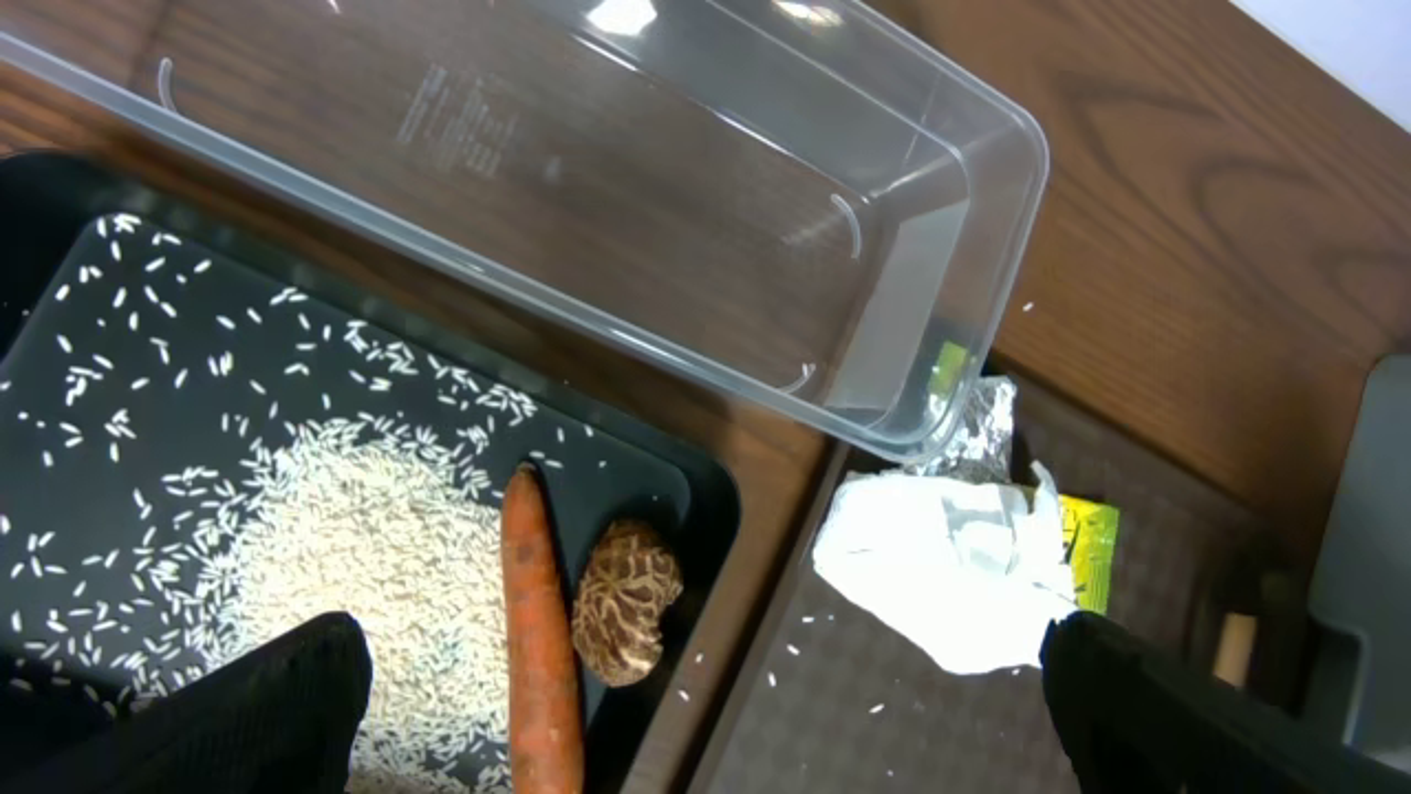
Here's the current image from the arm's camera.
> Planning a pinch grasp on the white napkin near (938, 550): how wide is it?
107mm
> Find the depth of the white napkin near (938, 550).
309mm
